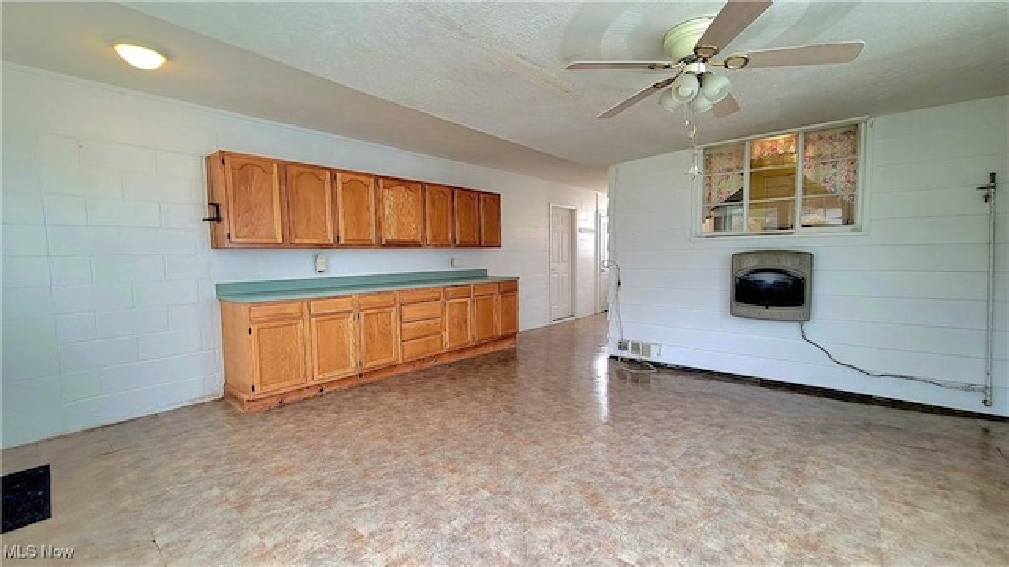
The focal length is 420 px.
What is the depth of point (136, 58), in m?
2.543
